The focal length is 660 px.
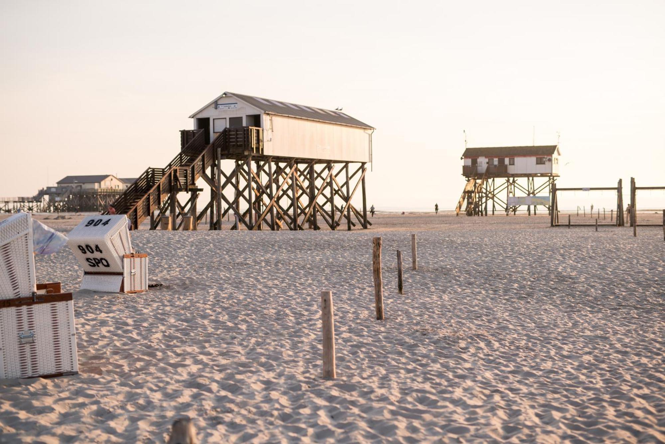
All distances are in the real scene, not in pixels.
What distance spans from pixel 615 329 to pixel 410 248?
41.4ft

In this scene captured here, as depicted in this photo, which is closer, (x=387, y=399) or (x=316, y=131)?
(x=387, y=399)

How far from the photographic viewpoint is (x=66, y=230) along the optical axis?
110ft

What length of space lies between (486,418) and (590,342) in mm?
4437

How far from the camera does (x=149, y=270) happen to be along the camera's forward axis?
60.1 ft

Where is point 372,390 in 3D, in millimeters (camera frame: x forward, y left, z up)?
(7805, -477, -2004)

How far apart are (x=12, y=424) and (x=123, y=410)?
1060 mm

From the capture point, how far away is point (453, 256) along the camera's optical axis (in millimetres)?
21656

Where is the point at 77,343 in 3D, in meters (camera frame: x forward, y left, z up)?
(9.77, 3.80, -1.81)

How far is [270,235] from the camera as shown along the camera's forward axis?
26750mm

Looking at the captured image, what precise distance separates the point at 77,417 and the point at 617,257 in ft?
62.2

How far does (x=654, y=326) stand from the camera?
1188 centimetres

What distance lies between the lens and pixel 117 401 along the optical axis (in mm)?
7238

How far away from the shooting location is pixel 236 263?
1952 cm

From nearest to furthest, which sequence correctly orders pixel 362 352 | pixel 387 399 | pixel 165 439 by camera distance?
pixel 165 439 → pixel 387 399 → pixel 362 352

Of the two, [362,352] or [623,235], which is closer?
[362,352]

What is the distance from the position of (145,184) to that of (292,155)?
9019 millimetres

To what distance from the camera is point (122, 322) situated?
37.1 feet

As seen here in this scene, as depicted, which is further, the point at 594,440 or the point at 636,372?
the point at 636,372

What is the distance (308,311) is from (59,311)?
553 centimetres

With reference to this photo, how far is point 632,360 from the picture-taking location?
30.7ft

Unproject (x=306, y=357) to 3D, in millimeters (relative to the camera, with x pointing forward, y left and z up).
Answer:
(9273, 369, -1915)

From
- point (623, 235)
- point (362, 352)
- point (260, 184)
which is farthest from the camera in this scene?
point (260, 184)
